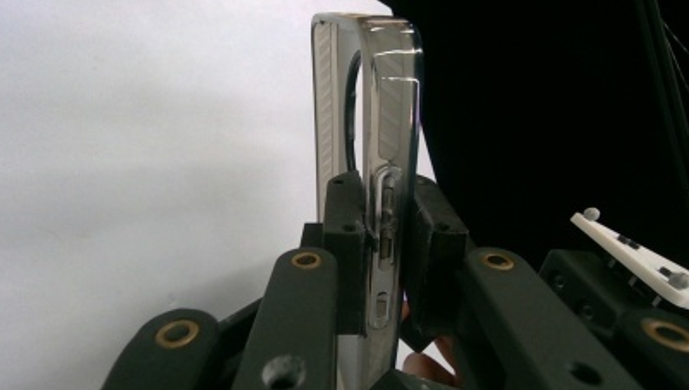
What's the z-distance of the spot at <112, 11> from the camera? Reply in plain English. Looking through the camera, the spot at <112, 11> is about 18.6 cm away.
Next, the distance between the spot at <397, 54> and the spot at <402, 232>. Reply in plain English. As the crow flies, the spot at <397, 54> to the spot at <402, 232> is 3.9 cm.
What distance separates the spot at <359, 284> from the camera? Reply in plain English. From the look of it, the spot at <359, 284> is 8.1 cm from the camera.
please estimate depth for the spot at <244, 38>
Reply in plain English. Seen from the camera, the spot at <244, 38> lies at a depth of 26.0 cm.
From where the camera sits, does the spot at <66, 354> lie nearer than the spot at <134, 203>? Yes
So how far away from us is the spot at <402, 232> in this picture? Reply in plain English. The camera sees the spot at <402, 232> at a depth of 8.8 cm.
Does the spot at <397, 54> fall at a range of less than 13 cm from the camera? Yes
What's the 3D distance the spot at <134, 203> to the spot at <66, 354>? Reply in plain English. The spot at <66, 354> lies at a distance from the spot at <134, 203> of about 6.8 cm.
